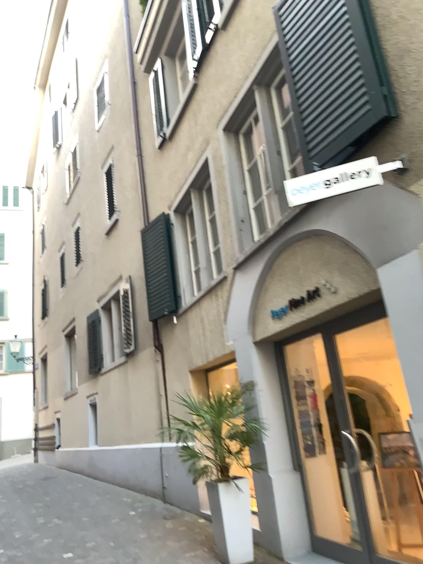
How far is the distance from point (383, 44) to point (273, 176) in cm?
191

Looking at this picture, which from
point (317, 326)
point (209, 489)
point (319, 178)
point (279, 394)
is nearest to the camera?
point (319, 178)

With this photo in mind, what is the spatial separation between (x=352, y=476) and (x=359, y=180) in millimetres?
2342

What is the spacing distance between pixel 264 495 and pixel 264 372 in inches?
44.2

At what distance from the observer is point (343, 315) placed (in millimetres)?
3730

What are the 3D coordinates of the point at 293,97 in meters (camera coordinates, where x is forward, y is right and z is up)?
(3.67, 0.63, 1.43)

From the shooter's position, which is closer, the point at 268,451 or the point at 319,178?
the point at 319,178

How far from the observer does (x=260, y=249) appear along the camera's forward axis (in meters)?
4.63

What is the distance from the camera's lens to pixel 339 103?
3.17 meters

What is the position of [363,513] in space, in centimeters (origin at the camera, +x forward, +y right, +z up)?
(364, 117, -180)

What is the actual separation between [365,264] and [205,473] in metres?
2.52

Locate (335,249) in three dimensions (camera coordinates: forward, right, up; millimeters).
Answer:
(3564, 926, 238)

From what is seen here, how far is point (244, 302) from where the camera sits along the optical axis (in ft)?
15.9

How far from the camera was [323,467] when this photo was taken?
463 cm

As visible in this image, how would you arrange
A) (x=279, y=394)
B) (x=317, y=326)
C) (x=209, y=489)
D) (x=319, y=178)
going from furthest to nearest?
(x=279, y=394)
(x=209, y=489)
(x=317, y=326)
(x=319, y=178)

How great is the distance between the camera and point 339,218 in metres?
3.47

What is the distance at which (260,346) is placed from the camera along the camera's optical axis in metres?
4.64

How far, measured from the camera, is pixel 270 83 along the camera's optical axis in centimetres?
480

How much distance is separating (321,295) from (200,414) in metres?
1.66

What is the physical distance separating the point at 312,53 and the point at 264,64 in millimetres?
1457

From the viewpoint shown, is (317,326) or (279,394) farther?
(279,394)

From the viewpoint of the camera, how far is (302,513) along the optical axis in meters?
4.44
